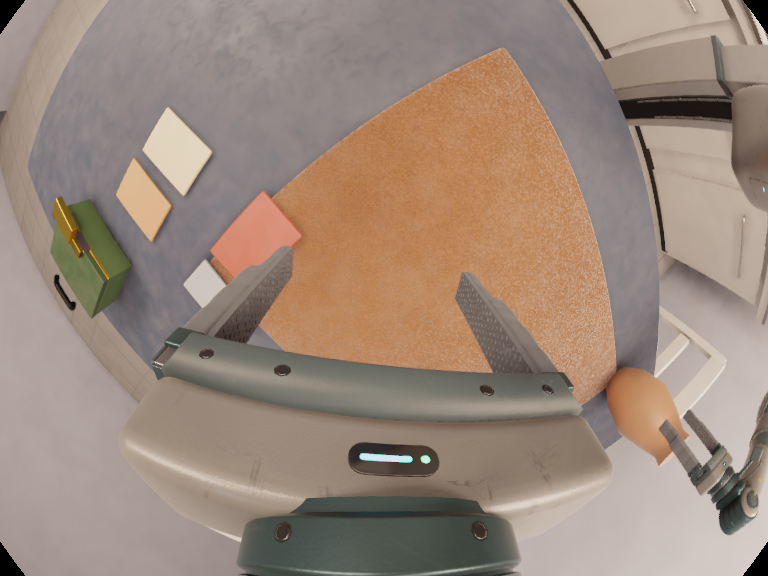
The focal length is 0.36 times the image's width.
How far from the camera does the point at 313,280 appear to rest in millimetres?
422

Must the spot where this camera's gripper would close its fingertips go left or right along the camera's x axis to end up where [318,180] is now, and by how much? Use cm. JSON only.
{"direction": "left", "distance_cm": 8.6}

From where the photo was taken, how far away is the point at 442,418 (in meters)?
0.063

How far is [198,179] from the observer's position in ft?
1.160

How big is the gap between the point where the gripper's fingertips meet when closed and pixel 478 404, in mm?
149

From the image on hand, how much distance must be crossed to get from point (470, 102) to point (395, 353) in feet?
1.397

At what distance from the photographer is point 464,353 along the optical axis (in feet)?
1.614

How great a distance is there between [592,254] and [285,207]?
0.539 m

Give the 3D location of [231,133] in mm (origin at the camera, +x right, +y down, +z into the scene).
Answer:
(-230, -233, 329)

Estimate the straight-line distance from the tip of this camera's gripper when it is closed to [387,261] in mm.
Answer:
207

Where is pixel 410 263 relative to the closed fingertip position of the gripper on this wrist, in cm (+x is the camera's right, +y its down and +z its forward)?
(4.5, -2.6, 20.8)

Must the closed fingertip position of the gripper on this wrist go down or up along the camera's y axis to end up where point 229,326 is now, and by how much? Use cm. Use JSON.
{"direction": "down", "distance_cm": 2.7}

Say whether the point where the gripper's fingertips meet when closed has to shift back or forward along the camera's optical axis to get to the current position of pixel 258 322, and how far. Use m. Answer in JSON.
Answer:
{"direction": "back", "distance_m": 0.067}

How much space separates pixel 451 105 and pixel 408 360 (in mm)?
425

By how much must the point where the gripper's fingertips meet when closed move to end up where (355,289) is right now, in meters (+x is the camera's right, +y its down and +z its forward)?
(-0.039, 0.013, 0.222)

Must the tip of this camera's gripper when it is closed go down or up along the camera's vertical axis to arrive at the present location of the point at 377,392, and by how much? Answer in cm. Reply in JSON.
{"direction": "down", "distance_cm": 3.8}

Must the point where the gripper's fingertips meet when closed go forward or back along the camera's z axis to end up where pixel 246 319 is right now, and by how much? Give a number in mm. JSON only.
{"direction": "back", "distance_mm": 86}

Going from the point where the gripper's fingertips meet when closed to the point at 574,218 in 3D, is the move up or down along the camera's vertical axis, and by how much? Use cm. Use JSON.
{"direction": "up", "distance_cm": 10.8}

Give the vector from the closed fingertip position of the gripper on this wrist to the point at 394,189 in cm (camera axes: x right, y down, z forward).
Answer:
(2.0, -12.6, 16.1)

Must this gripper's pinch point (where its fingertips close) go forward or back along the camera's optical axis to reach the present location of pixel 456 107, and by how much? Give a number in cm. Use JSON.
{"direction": "forward", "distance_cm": 11.2}
